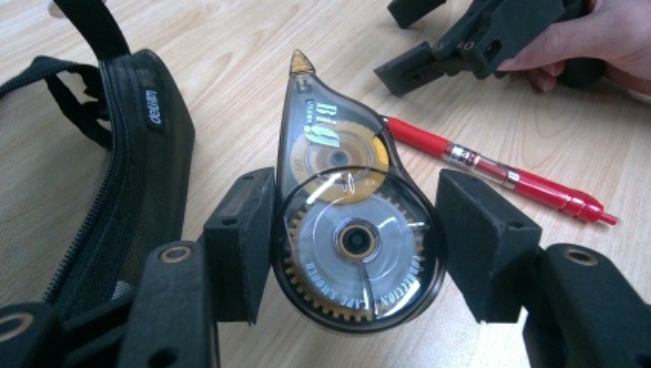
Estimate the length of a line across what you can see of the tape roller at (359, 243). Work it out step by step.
Real size ≈ 7.0 cm
Edge pixels: (353, 333), (368, 110)
Size in the image = √((368 − 353)² + (333 − 110)²) = 224 px
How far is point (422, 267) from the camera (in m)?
0.09
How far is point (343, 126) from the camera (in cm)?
11.2
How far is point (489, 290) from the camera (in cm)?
7.6
